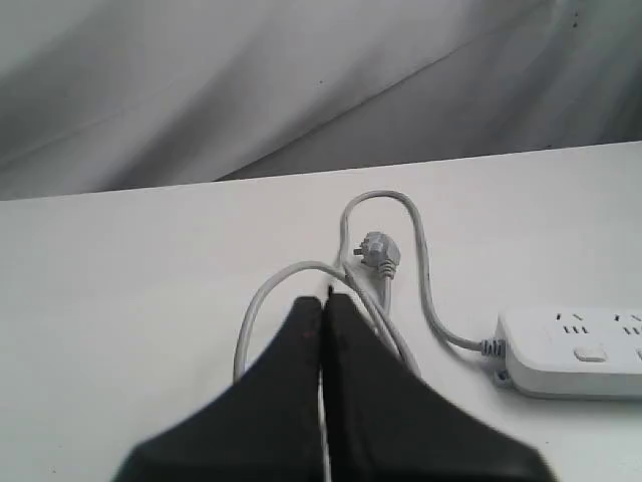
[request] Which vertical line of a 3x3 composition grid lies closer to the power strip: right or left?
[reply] right
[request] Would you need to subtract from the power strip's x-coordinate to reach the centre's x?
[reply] yes
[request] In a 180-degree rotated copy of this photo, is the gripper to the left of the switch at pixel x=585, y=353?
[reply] no
